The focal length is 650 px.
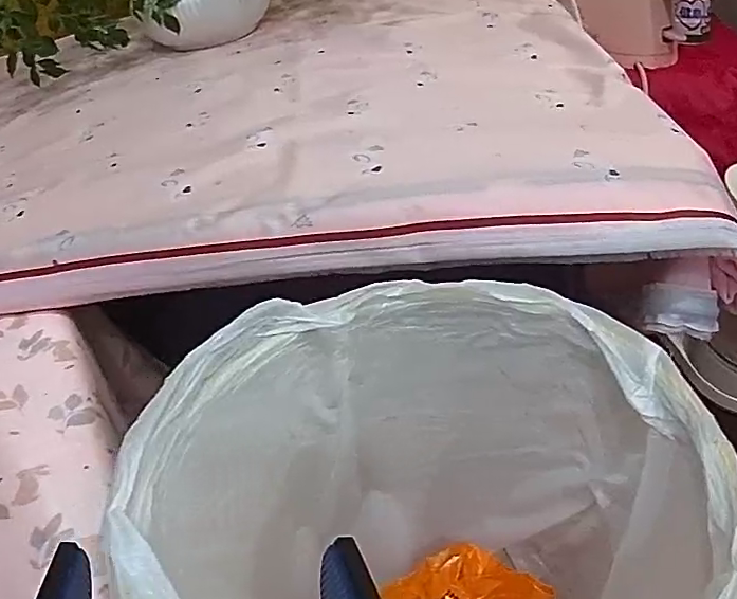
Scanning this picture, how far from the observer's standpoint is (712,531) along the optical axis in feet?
0.702

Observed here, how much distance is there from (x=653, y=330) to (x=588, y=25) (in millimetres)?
420

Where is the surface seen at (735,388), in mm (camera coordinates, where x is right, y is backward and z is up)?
(376, -584, -71)

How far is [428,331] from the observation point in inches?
12.82

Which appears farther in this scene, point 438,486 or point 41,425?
point 438,486

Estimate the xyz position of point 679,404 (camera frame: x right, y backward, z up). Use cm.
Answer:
(13.5, -25.5, -3.8)

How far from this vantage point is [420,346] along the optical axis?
330mm

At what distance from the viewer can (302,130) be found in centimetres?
45.2

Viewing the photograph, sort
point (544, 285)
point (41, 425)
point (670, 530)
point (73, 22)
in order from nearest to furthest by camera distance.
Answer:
point (670, 530) → point (41, 425) → point (544, 285) → point (73, 22)

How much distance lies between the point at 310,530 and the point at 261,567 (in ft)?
0.156

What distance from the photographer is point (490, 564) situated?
0.348 metres

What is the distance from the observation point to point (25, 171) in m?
0.487

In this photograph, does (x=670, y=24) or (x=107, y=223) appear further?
(x=670, y=24)

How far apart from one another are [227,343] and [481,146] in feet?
0.685

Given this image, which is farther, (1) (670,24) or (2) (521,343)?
(1) (670,24)

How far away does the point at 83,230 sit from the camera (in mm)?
373

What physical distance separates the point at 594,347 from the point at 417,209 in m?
0.120

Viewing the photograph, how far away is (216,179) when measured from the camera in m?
0.407

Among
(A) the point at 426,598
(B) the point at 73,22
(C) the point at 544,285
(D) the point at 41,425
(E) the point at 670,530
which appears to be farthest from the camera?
(B) the point at 73,22

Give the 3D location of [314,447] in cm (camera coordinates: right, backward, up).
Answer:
(-2.8, -34.4, -7.8)

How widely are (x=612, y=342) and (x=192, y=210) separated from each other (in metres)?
0.242

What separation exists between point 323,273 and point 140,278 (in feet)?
0.351

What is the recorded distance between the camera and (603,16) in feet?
2.088
